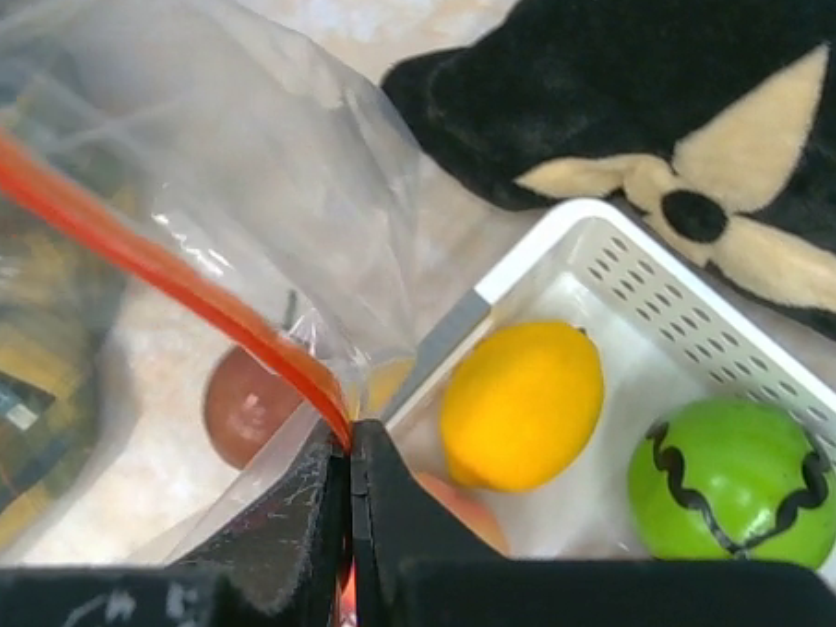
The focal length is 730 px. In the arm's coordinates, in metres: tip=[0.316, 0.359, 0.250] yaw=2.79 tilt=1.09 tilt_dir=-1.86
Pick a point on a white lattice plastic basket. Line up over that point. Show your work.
White lattice plastic basket: at (676, 345)
Spot straight below the gripper: (412, 461)
Gap right in the image ≈ 0.129 m
Gap up in the image ≈ 0.054 m
Image right, in the arm's axes = (cos(yaw), sin(yaw)) = (cos(2.79), sin(2.79)) = (-0.939, 0.344)
Image up, in the arm's axes = (-sin(yaw), cos(yaw)) = (-0.344, -0.939)
Move = gap right × image right + gap up × image up = 0.129 × (-0.939, 0.344) + 0.054 × (-0.344, -0.939) = (-0.140, -0.006) m
Target = tip + move = (0.316, 0.359) + (-0.140, -0.006) = (0.176, 0.353) m
Length of the move = √((-0.140)² + (-0.006)²) = 0.140 m
Lined up before the move (within 0.02 m)? 0.140 ≥ 0.02, so no
